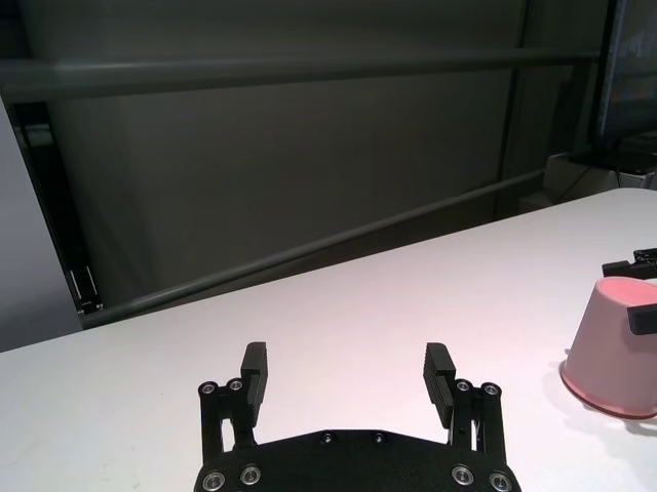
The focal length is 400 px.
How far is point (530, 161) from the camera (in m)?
1.57
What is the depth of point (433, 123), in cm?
119.7
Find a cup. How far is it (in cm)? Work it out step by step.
Position in the image: (615, 350)
Edge pixels: (608, 277), (608, 412)
Span in the image = 412 − 277 = 135 px
True span ≈ 10.0 cm
Depth = focal length × true span / span in the image = 400 × 10.0 / 135 = 29.6 cm
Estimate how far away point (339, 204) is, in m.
1.08
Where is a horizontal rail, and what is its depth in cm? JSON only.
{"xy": [309, 72], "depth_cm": 67.8}
